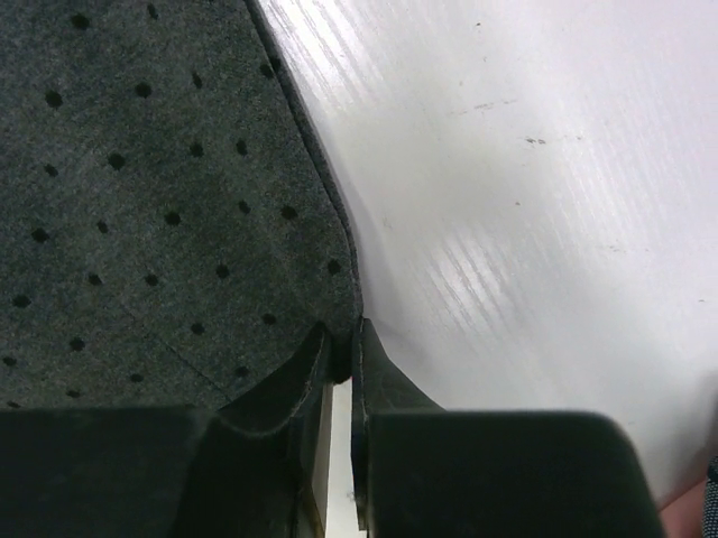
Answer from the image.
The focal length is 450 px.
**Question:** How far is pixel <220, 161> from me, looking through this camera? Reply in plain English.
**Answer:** About 13.2 centimetres from the camera.

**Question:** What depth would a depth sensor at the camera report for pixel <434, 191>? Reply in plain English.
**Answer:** 14.0 centimetres or so.

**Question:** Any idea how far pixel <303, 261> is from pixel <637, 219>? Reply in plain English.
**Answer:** Looks like 10.9 centimetres.

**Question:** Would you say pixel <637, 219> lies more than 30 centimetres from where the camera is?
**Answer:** Nope.

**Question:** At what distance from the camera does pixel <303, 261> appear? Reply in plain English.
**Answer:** The depth is 14.1 centimetres.

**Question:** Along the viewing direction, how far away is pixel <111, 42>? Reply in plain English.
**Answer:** About 12.1 centimetres from the camera.

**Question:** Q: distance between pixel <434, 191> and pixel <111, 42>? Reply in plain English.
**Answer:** I get 10.1 centimetres.

